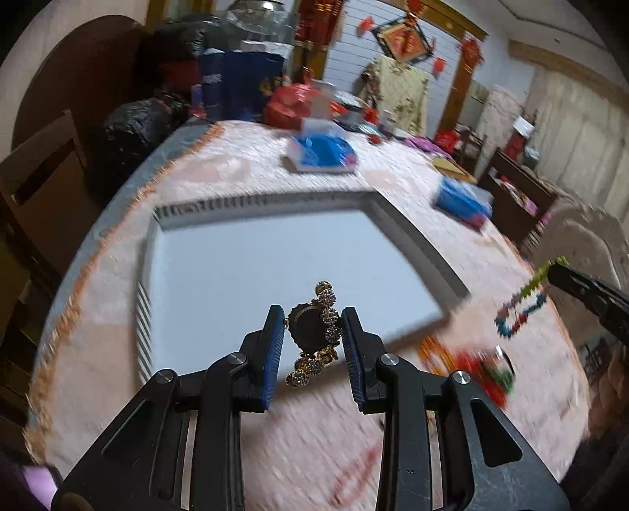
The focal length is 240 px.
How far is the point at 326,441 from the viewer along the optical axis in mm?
147

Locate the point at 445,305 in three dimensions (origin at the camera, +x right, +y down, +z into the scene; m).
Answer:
(0.166, 0.059, 0.263)

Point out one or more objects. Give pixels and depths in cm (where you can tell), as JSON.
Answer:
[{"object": "white tray", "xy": [267, 203], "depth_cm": 30.6}, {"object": "multicoloured bracelet", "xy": [518, 311]}, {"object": "gold rhinestone watch", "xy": [310, 336], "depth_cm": 11.7}]

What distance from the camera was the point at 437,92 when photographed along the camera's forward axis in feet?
7.70

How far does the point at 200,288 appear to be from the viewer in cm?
22.7

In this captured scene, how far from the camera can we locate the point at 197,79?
78.5cm

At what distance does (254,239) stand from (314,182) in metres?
0.20

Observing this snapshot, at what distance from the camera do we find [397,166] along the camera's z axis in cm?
60.1

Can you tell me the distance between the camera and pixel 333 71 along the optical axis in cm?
210.2

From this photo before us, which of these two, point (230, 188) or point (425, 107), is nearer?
point (230, 188)

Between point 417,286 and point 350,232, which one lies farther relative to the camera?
point 350,232

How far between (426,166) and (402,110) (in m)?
2.43

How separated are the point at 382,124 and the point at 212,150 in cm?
68.5

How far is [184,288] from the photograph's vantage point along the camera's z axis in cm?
22.2

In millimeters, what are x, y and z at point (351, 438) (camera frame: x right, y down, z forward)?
(32, 143, 151)

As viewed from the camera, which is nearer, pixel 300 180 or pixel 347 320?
pixel 347 320

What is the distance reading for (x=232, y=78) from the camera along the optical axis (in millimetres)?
586

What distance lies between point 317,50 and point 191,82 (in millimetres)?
1865
